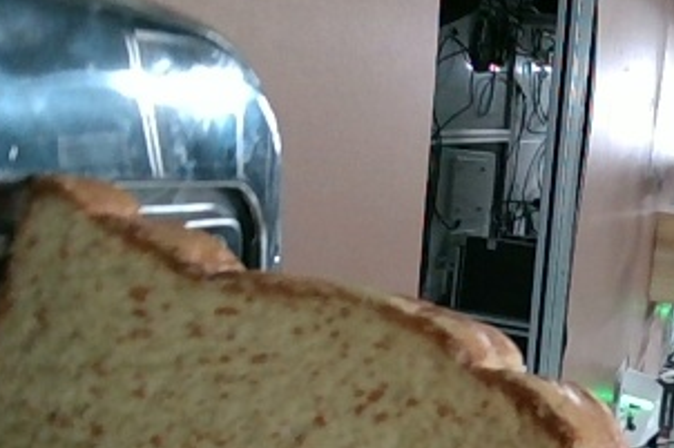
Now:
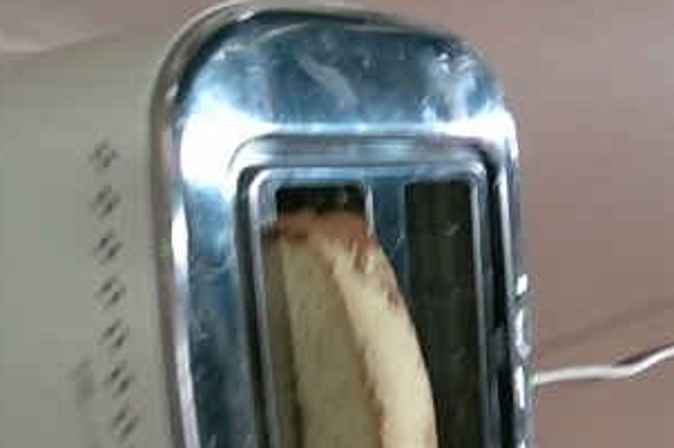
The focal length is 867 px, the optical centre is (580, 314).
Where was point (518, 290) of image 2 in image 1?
hidden
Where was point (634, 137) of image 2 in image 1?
[353, 136]
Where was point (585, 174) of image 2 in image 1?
[296, 176]
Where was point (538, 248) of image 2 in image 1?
hidden
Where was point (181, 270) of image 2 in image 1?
out of view
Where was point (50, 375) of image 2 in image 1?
out of view
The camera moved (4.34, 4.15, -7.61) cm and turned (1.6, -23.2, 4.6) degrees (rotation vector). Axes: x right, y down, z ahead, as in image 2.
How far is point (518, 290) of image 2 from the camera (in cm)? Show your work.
In image 1: hidden, so can't triangulate
Depth ≈ 35.8 cm
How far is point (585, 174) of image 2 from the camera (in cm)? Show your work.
In image 1: (296, 176)
Lens distortion: small
Corrected for the turn = (296, 176) rotated by (-1.6, 23.2, -4.6) degrees = (648, 215)
Shift in x = 648 − 585 = 63 px
Pixels from centre = 648 − 580 = 68 px
Depth = (focal length × move right − pixels from centre × move ahead) ÷ shift = (867 × 4.34 − 68 × (-7.61)) ÷ 63 = (3762.78 − (-517.48)) ÷ 63 = 4280.26 ÷ 63 = 67.9 cm
